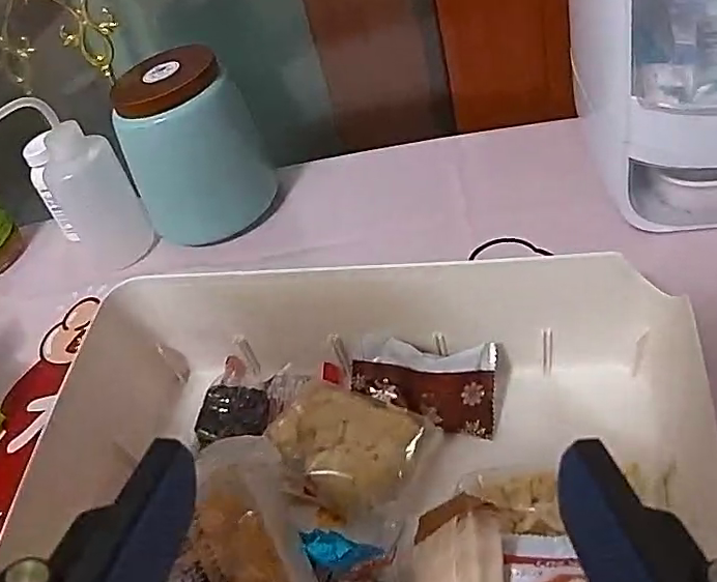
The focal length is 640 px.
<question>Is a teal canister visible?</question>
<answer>Yep</answer>
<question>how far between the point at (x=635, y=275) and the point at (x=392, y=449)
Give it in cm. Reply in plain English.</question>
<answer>I get 15.1 centimeters.</answer>
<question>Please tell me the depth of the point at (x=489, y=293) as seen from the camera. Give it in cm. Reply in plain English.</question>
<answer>Somewhere near 32.1 centimeters.</answer>
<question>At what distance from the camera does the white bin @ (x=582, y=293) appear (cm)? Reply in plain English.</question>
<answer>31.2 centimeters, roughly.</answer>
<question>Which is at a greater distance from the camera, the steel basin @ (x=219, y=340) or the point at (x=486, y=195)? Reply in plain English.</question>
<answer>I'd need a view that shows the steel basin, and this one doesn't.</answer>
